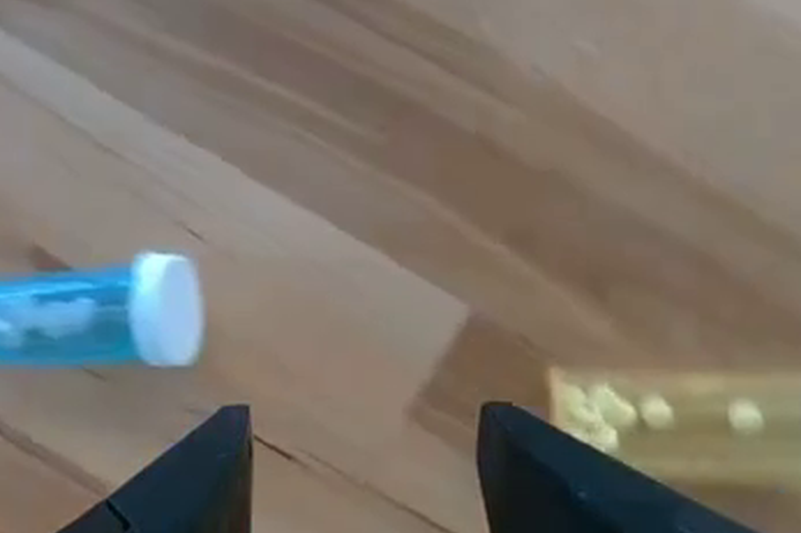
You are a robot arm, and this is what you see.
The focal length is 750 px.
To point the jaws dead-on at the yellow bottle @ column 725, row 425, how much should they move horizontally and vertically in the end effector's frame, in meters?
The alignment correction needed for the yellow bottle @ column 725, row 425 in gripper coordinates is 0.085 m to the right and 0.030 m down.

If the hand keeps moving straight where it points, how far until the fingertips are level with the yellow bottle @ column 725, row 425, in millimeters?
Approximately 54 mm.

